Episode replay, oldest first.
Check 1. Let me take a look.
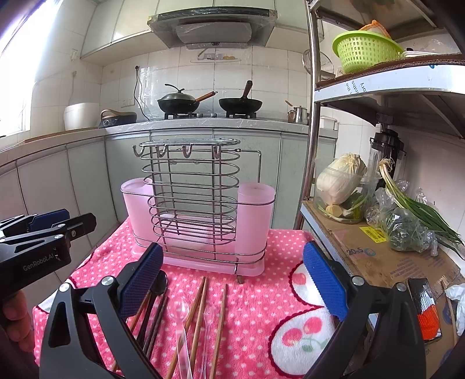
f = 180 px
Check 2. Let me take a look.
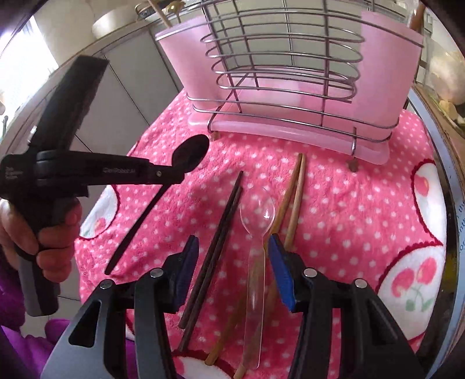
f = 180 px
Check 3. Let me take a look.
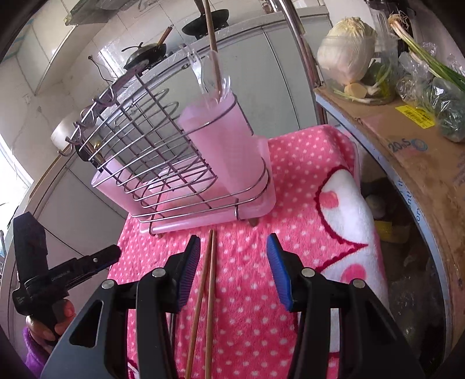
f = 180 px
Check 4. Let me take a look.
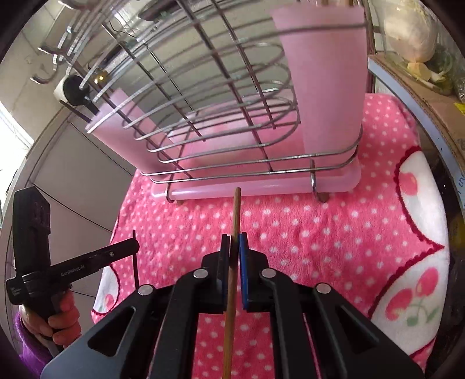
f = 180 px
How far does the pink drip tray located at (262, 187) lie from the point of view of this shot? roughly 170mm
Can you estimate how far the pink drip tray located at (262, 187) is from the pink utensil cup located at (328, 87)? roughly 109mm
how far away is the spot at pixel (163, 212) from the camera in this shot roughly 258mm
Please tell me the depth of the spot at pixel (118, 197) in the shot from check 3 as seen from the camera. roughly 257mm
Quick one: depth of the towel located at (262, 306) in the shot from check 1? roughly 247mm
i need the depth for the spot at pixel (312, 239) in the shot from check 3 roughly 199mm
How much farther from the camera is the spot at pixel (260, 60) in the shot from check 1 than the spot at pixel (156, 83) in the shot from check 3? 508mm
